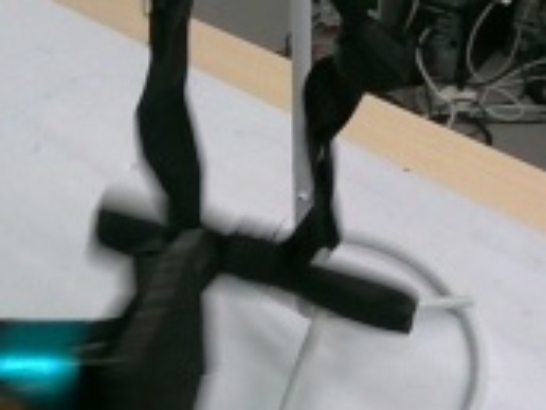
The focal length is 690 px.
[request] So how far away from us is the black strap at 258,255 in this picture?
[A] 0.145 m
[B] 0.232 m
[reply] B
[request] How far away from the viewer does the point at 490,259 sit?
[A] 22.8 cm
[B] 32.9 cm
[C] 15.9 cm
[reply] B
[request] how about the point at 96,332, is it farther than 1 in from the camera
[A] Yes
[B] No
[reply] A
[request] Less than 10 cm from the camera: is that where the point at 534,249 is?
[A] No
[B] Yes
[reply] A
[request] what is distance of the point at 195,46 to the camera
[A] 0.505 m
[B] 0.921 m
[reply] A
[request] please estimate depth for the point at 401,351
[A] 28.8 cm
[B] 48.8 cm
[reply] A
